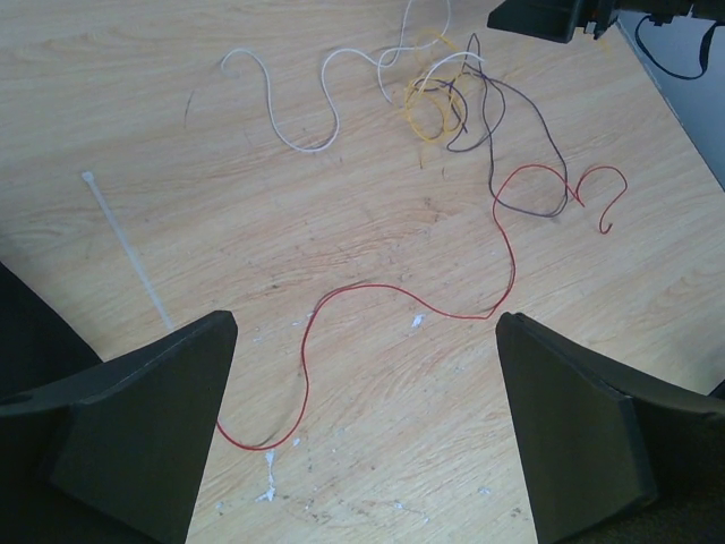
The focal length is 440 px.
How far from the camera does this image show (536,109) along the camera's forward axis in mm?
566

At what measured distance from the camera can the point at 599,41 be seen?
64.0 cm

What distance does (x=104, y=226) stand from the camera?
1.241ft

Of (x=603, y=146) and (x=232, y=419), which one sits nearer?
(x=232, y=419)

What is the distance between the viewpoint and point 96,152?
39.2 centimetres

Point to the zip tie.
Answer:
(127, 247)

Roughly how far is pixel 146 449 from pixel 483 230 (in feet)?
1.468

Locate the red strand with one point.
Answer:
(398, 289)

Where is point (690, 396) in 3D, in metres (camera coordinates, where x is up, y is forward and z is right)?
(-0.022, 0.079, 0.059)

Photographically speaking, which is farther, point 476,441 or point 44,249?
point 476,441

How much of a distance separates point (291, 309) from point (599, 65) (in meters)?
0.565

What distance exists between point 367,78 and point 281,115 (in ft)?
0.377

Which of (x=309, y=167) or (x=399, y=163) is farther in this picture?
(x=399, y=163)

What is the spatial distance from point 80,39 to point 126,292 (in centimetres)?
25.0

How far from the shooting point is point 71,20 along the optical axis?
415 millimetres

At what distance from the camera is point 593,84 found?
61.0 cm

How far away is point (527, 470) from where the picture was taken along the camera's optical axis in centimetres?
12.0

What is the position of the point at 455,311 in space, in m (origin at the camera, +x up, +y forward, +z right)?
(-0.039, 0.457, 0.096)

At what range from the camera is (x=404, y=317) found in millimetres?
438
